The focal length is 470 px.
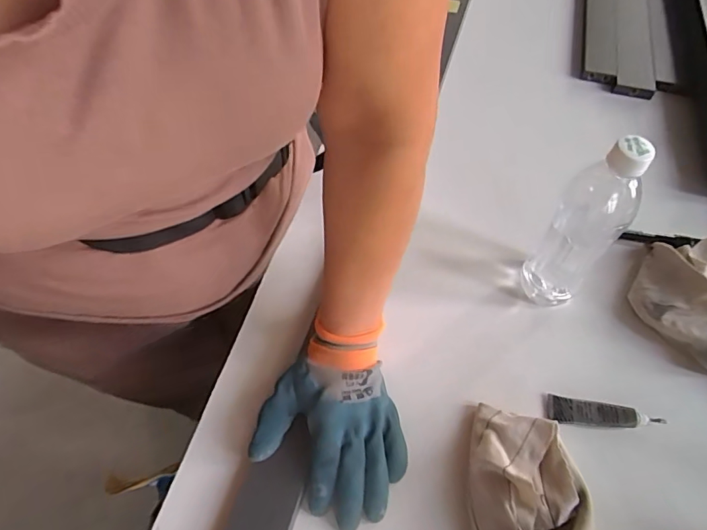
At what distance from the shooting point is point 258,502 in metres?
0.425

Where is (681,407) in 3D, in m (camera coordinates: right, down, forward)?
(0.335, 0.145, 0.449)

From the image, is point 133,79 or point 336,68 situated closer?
point 133,79

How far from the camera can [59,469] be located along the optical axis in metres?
1.268

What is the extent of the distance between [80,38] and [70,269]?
0.810ft

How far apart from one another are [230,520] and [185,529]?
40mm

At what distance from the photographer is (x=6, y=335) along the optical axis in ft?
1.670

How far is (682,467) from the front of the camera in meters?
0.423

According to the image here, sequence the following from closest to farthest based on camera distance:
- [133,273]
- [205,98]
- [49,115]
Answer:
[49,115] → [205,98] → [133,273]

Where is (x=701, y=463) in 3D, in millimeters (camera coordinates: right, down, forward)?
(335, 191, 422)

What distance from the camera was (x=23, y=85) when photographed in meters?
0.177

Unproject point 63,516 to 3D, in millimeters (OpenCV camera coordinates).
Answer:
(-712, 622, 1217)

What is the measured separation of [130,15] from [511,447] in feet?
1.390

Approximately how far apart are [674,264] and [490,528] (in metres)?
0.361

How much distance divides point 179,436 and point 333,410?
1.082 metres

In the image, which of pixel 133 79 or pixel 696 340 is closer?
pixel 133 79

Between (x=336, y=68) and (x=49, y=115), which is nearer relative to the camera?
(x=49, y=115)

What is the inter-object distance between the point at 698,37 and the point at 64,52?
0.976 metres

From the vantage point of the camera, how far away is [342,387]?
42.5 cm

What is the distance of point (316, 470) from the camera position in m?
0.411

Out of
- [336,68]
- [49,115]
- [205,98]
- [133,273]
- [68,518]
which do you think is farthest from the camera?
[68,518]

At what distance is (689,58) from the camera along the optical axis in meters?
0.762

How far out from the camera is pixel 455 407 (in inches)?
18.82
